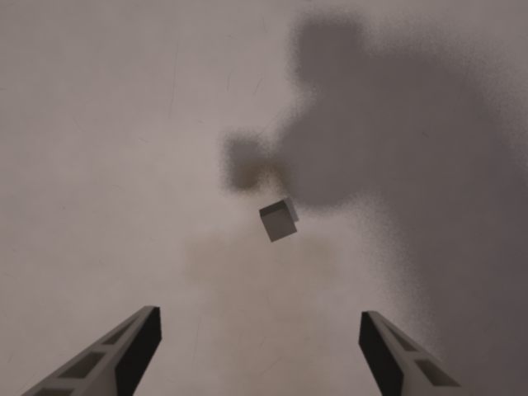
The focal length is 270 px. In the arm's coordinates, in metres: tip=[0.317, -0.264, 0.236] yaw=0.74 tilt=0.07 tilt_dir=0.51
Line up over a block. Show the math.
Block: at (277, 220)
Where the gripper would land: (250, 205)
Error right in the image: about 0.023 m
Error up in the image: about -0.007 m
Image right, in the arm's axes = (cos(yaw), sin(yaw)) = (cos(0.74), sin(0.74)) = (0.738, 0.674)
Image up, in the arm's axes = (-sin(yaw), cos(yaw)) = (-0.674, 0.738)
Move = error right * image right + error up * image up = 0.023 * (0.738, 0.674) + (-0.007) * (-0.674, 0.738) = (0.022, 0.010) m
Target = tip + move = (0.317, -0.264) + (0.022, 0.010) = (0.339, -0.254) m
Length of the move = sqrt(0.022^2 + 0.010^2) = 0.024 m
Lined up to begin with (within 0.02 m)? 0.024 >= 0.02, so no
